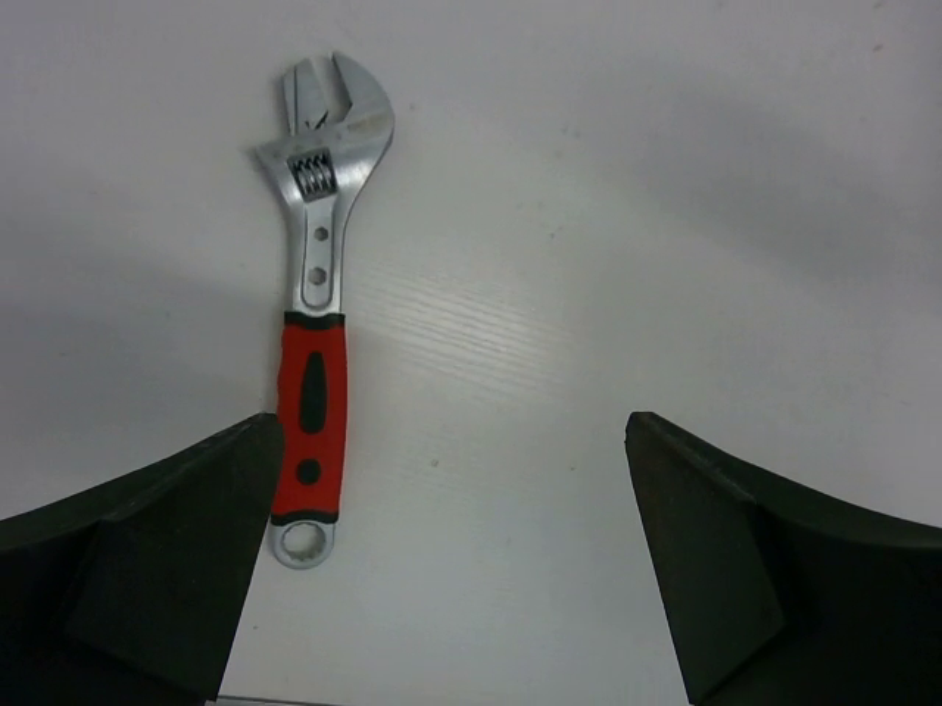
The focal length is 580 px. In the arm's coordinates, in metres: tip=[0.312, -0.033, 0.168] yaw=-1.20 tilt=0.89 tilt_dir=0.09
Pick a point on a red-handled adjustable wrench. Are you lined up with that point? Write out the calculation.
Red-handled adjustable wrench: pixel (331, 150)
Spot straight below the gripper: (369, 380)
Error right in the picture ≈ -0.019 m
Error up in the picture ≈ 0.109 m
Picture right, in the arm's axes = (cos(yaw), sin(yaw)) = (cos(-1.20), sin(-1.20)) = (0.362, -0.932)
Picture up, in the arm's axes = (-sin(yaw), cos(yaw)) = (0.932, 0.362)
Move = error right · picture right + error up · picture up = -0.019 · (0.362, -0.932) + 0.109 · (0.932, 0.362) = (0.095, 0.057) m
Goal = tip + move = (0.312, -0.033) + (0.095, 0.057) = (0.407, 0.024) m
Length of the move = √(0.095² + 0.057²) = 0.111 m
Lined up (within 0.02 m)? 0.111 ≥ 0.02, so no
